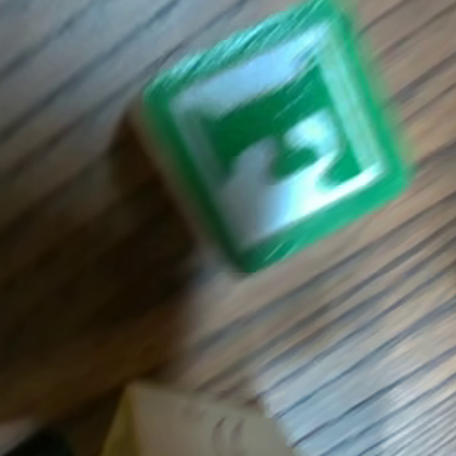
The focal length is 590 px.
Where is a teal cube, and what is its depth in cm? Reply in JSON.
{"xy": [269, 135], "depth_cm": 7.8}
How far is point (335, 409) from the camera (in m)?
0.123
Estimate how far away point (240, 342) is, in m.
0.115
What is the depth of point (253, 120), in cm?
7.7
